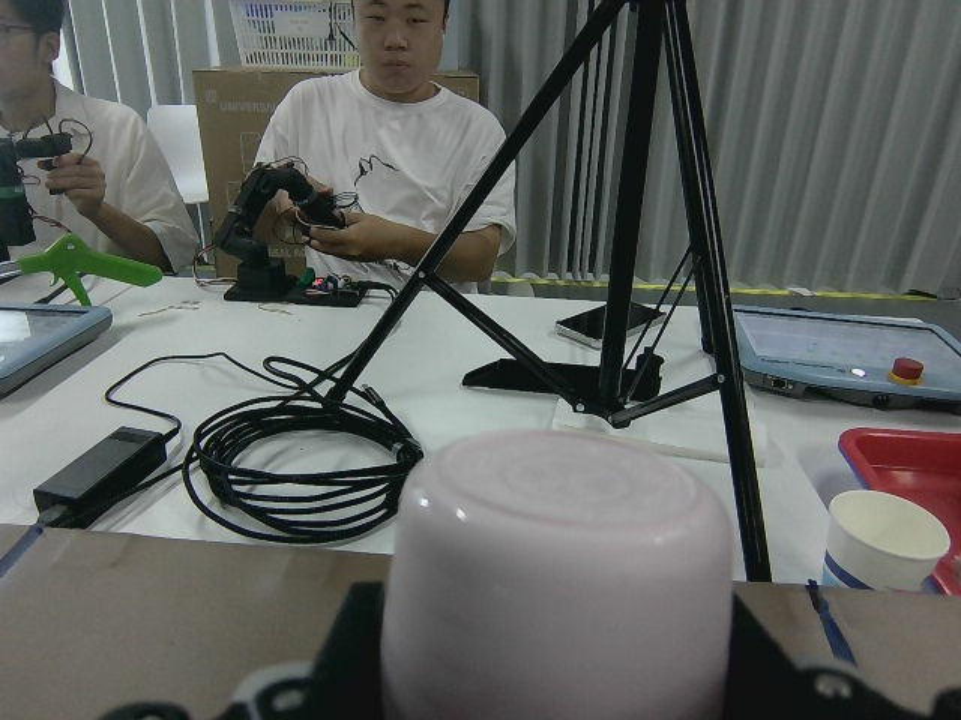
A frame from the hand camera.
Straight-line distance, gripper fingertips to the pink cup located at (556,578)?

64 mm

